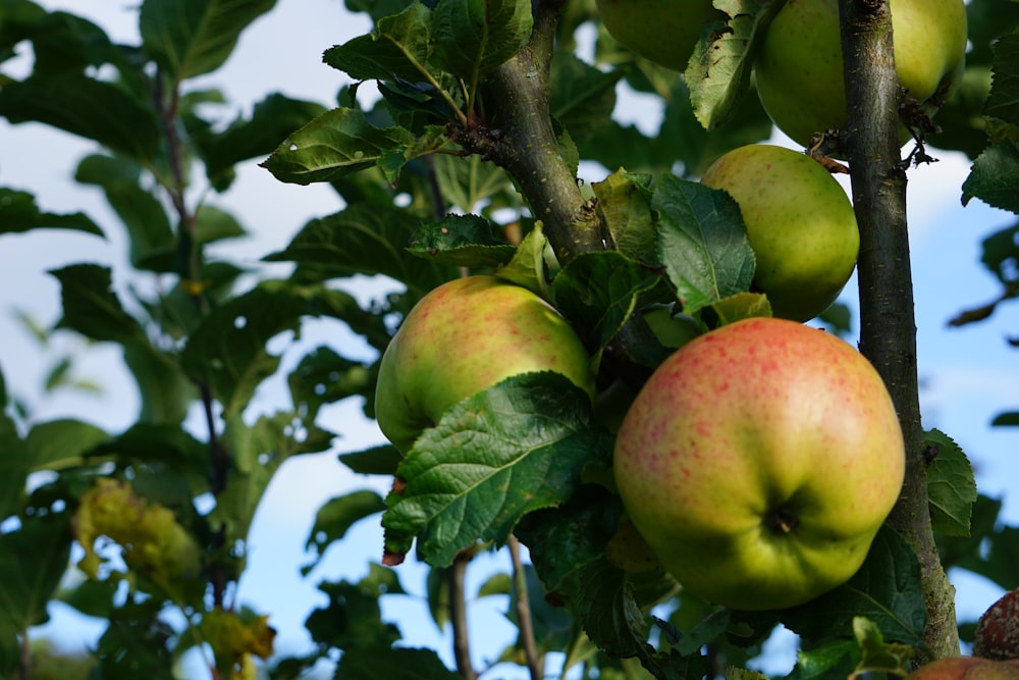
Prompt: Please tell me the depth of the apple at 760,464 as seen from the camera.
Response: About 440 mm

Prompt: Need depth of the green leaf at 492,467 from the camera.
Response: About 472 mm

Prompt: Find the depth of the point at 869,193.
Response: About 527 mm

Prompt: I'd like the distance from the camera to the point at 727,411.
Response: About 445 mm

